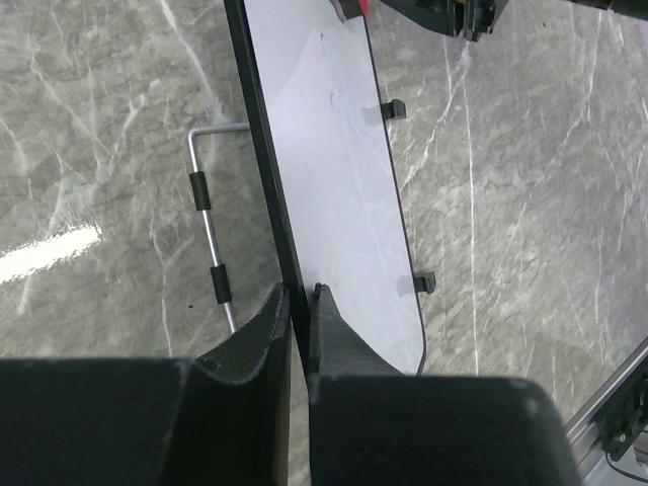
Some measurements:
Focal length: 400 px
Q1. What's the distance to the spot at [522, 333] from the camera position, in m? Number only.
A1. 0.430

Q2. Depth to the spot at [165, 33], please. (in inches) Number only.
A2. 10.5

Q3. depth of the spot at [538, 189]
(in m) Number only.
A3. 0.445

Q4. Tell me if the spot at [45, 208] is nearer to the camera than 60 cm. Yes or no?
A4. yes

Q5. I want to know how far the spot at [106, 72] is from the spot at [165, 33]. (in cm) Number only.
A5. 4.8

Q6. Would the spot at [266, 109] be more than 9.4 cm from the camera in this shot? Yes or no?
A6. yes

